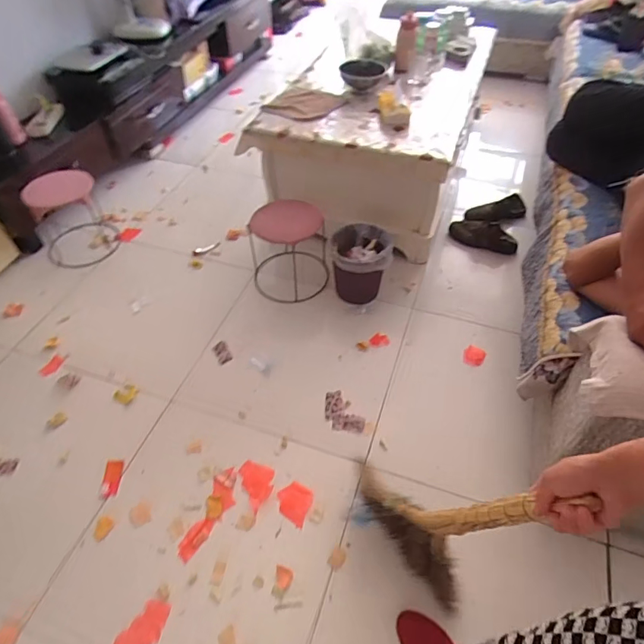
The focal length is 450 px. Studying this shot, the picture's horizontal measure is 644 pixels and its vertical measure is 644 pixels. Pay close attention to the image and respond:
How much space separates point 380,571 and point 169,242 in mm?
1449

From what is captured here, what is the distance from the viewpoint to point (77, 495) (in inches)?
48.76

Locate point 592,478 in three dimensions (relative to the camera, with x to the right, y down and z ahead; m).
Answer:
(0.288, 0.166, 0.483)

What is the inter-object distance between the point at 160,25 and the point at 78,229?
3.349ft

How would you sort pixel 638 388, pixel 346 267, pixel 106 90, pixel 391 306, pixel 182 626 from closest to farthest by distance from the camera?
1. pixel 638 388
2. pixel 182 626
3. pixel 346 267
4. pixel 391 306
5. pixel 106 90

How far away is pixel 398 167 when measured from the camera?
155.5 cm

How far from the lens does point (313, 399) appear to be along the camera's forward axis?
1432mm

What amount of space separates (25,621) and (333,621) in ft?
2.314

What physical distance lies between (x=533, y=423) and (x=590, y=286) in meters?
0.451

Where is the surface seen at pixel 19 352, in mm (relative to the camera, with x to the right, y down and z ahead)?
(-1020, 101, 1531)

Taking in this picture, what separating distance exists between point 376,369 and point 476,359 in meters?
0.344

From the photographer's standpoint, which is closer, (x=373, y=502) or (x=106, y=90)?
(x=373, y=502)

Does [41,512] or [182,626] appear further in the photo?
[41,512]

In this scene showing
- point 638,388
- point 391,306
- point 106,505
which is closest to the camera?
point 638,388

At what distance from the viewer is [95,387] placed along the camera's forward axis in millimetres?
1421

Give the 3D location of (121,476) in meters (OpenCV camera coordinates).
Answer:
(-0.553, 0.427, 1.253)

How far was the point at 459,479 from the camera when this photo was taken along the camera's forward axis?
1.256m

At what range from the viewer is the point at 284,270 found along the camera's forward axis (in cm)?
180.8

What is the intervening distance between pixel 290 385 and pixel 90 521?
25.96 inches

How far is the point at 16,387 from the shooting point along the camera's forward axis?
143.2cm

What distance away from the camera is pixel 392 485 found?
123.3 cm

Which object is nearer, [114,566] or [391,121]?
[114,566]

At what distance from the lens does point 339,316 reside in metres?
1.642
